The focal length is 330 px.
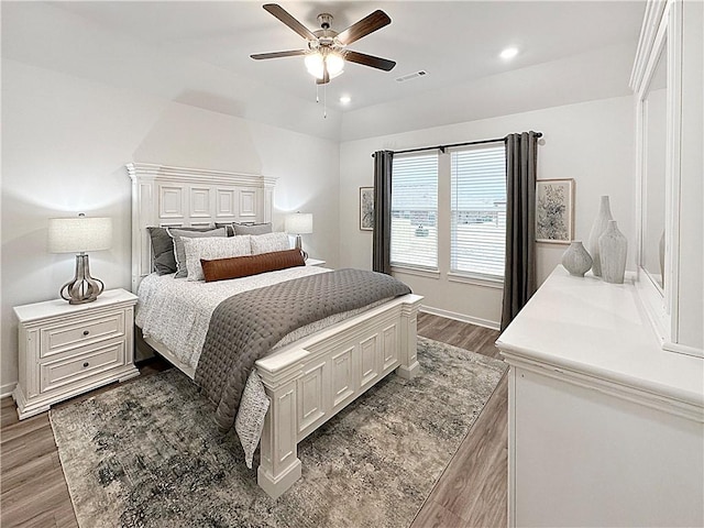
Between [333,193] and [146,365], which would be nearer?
[146,365]

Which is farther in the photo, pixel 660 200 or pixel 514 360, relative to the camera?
pixel 660 200

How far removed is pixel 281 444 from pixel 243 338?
0.61m

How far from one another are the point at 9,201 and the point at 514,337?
3.60 meters

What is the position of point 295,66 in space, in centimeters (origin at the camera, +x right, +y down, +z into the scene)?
(-58, -202, 338)

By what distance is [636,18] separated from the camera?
2.49 m

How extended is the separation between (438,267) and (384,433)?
285 cm

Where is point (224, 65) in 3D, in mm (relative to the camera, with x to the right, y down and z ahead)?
(-1287, -2012, 3350)

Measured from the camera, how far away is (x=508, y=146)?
3.76 meters

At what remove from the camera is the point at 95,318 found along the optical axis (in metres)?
2.67

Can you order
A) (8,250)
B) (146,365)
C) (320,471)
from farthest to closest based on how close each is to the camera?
(146,365), (8,250), (320,471)

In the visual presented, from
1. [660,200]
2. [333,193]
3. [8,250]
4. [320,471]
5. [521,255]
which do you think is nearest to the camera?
[660,200]

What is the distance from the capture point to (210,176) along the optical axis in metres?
3.78

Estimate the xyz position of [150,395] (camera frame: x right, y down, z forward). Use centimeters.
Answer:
(-161, 105, 264)

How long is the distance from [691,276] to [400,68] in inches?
127

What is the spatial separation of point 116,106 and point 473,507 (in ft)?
13.6

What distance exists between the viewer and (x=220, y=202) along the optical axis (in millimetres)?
3930

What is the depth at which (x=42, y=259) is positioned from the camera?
275 centimetres

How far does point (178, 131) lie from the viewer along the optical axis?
3541 mm

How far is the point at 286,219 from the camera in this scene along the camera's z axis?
4.48 meters

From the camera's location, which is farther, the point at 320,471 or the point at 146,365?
the point at 146,365

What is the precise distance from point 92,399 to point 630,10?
16.3 feet

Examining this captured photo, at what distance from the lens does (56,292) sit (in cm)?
284
